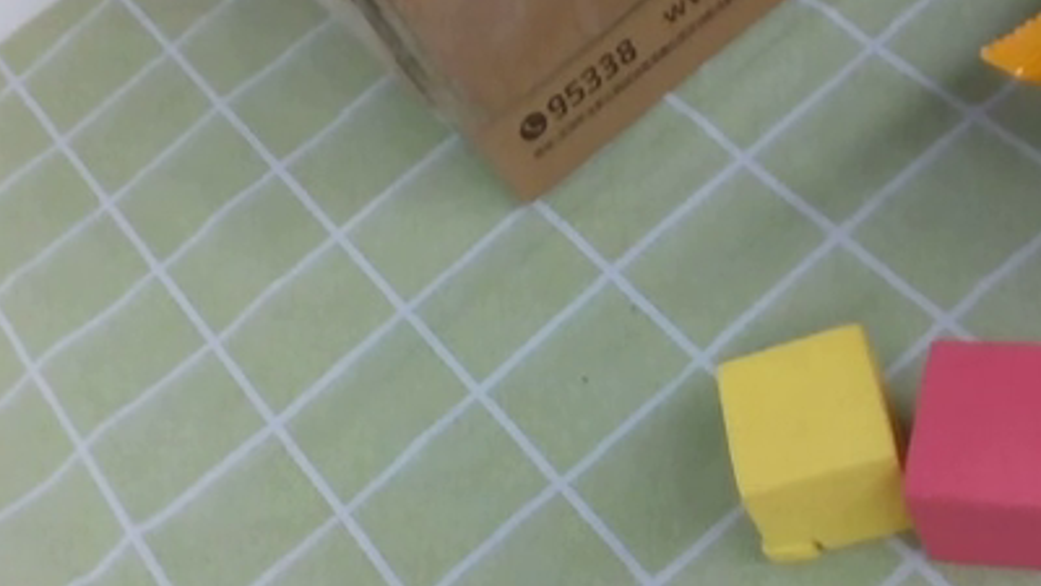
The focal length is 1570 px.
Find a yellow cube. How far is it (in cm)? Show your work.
Location: (805, 407)
Endpoints: (785, 345), (841, 546)
Apparent size = √((841 - 785)² + (546 - 345)²) = 209 px
Physical size ≈ 4.8 cm
Depth = focal length × physical size / apparent size = 1570 × 4.8 / 209 = 36.1 cm
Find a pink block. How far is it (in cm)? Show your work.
Location: (1008, 451)
Endpoints: (997, 563), (1016, 345)
Apparent size = √((1016 - 997)² + (563 - 345)²) = 219 px
Physical size ≈ 4.8 cm
Depth = focal length × physical size / apparent size = 1570 × 4.8 / 219 = 34.4 cm
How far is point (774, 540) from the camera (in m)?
0.360
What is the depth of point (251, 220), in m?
0.485
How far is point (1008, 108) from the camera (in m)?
0.410
